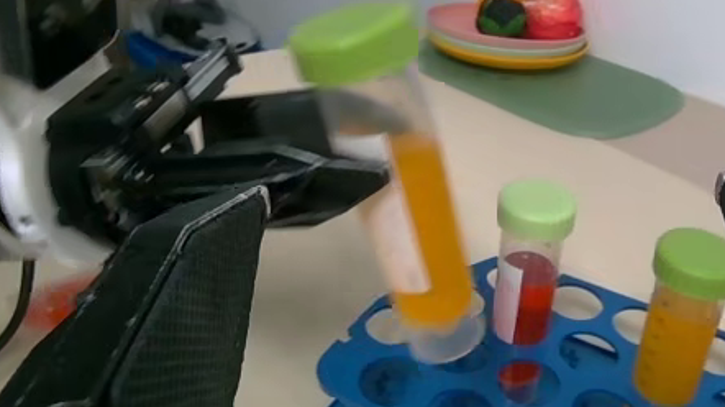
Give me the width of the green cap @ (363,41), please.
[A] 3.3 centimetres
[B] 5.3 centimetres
[A] 3.3 centimetres
